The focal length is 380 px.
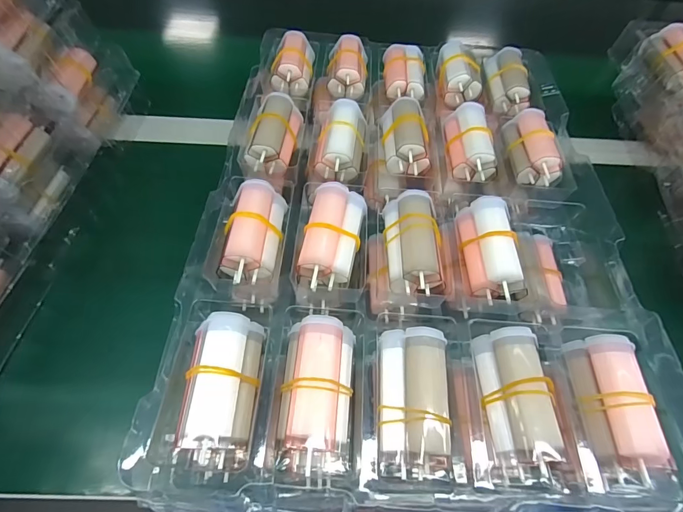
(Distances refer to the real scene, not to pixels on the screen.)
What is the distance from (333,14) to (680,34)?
4.914 feet

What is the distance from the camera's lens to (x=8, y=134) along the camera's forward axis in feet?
0.875

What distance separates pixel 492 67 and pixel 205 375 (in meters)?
0.372

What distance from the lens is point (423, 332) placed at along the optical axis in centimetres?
20.3

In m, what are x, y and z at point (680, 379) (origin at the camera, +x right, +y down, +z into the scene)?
(0.181, 0.066, 0.202)

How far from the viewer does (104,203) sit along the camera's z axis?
341mm

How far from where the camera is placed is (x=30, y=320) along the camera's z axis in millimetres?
264

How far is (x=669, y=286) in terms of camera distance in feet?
1.044

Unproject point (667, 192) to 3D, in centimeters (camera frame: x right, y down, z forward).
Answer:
(28.2, -5.5, 32.7)

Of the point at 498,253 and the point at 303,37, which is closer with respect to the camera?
the point at 498,253

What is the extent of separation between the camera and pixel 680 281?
0.313m

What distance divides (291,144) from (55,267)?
205 millimetres

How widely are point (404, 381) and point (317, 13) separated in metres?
1.734

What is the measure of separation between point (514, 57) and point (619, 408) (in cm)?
31.6

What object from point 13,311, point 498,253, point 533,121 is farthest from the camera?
point 533,121

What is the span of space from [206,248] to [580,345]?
23.1cm

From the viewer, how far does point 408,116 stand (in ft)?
0.979

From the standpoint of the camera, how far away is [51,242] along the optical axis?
0.953ft

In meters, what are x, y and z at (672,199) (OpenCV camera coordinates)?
(0.282, -0.048, 0.321)

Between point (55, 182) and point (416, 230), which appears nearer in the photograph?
point (416, 230)

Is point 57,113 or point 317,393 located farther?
point 57,113

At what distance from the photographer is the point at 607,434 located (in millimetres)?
186

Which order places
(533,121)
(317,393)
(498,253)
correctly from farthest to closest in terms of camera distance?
(533,121) → (498,253) → (317,393)
